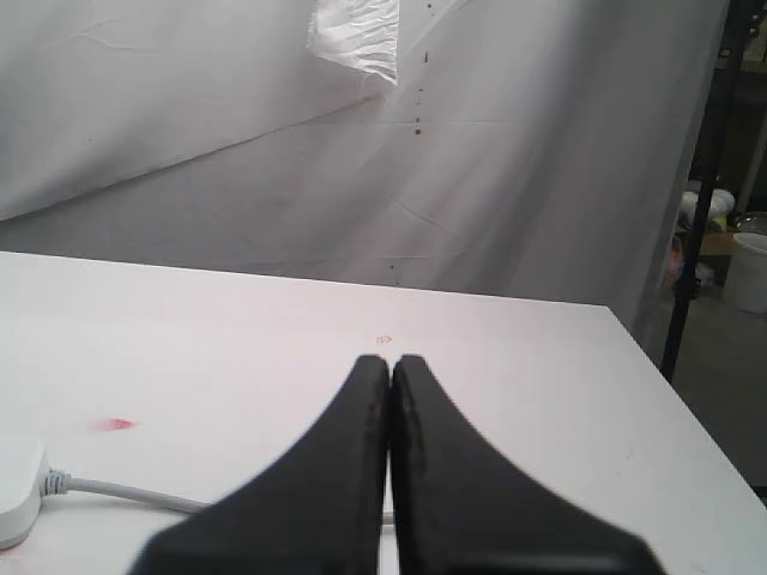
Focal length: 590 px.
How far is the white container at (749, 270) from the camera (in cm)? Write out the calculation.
Actual span: about 32.9 cm
Opposite edges: (744, 232), (744, 310)
Apparent span = 310 - 232 = 78 px
Distance = focal length * actual span / apparent span = 590 * 32.9 / 78 = 248.9 cm
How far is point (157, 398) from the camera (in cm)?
47.2
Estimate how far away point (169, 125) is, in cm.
95.2
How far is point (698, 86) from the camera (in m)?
1.046
